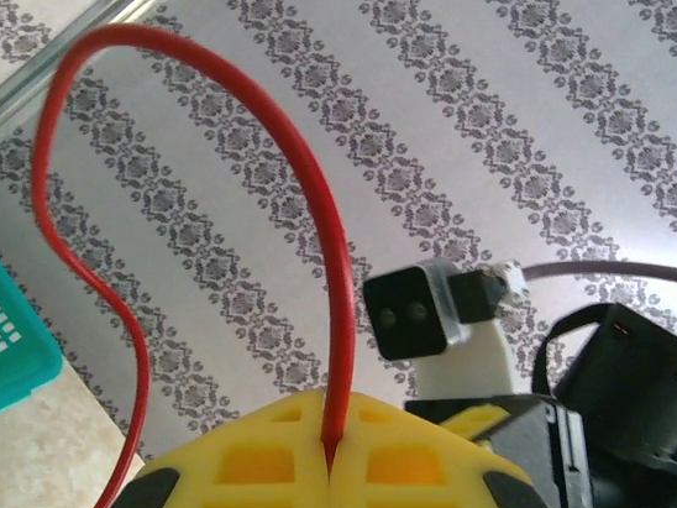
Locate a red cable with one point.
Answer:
(327, 237)

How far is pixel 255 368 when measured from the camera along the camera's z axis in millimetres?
662

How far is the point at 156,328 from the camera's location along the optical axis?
2.185 ft

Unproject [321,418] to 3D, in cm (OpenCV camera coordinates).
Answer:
(-0.3, 2.7, 8.0)

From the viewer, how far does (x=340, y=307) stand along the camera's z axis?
74 millimetres

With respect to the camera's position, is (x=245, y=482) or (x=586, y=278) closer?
(x=245, y=482)

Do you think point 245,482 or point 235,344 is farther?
point 235,344

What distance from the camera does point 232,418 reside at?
2.183 ft

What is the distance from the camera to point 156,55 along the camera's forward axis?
0.650m

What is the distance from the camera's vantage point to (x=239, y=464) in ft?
0.238

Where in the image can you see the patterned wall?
(494, 89)

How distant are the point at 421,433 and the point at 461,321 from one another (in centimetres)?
15.1

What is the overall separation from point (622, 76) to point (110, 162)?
689 millimetres

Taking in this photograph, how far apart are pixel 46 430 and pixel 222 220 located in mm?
316

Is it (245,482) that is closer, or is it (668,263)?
(245,482)

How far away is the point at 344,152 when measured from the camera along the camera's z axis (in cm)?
64.6

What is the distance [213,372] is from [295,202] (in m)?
0.259

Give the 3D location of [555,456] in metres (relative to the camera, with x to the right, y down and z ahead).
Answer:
(0.074, 0.069, 0.169)

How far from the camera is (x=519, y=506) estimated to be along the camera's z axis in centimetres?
5.8
